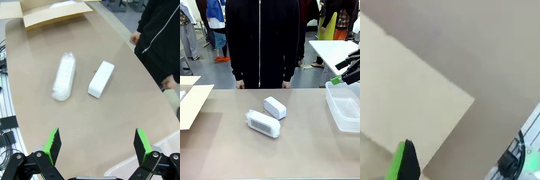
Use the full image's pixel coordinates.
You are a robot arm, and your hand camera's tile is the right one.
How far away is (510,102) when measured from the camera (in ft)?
1.576

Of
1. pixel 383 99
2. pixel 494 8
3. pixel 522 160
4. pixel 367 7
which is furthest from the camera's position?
pixel 522 160

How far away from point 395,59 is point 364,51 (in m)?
0.040

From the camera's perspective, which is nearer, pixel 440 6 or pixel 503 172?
pixel 440 6

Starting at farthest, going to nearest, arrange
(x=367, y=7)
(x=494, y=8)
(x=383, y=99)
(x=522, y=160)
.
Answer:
(x=522, y=160)
(x=494, y=8)
(x=367, y=7)
(x=383, y=99)

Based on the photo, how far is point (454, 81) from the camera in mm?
462

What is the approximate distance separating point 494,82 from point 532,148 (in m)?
0.263

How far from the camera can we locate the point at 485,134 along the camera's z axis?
1.576 ft

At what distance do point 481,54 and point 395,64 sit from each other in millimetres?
177

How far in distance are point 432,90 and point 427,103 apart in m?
0.018

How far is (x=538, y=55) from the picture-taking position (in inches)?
18.83

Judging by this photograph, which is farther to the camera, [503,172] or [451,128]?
[503,172]

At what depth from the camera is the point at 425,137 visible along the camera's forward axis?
353 millimetres

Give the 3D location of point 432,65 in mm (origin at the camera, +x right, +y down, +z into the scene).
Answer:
(-29, -40, 453)

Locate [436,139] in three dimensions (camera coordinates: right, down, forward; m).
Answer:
(-0.018, 0.064, 0.355)

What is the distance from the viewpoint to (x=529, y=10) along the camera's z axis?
1.525 ft

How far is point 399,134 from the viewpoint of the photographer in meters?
0.348

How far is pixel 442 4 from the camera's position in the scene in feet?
1.452

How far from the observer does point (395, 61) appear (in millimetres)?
334

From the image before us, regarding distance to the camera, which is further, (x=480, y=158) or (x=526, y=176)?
(x=526, y=176)

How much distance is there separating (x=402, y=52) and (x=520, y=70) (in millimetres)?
233

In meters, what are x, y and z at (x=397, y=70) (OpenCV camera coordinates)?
(-0.065, -0.023, 0.336)

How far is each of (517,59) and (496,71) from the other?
4.5 centimetres
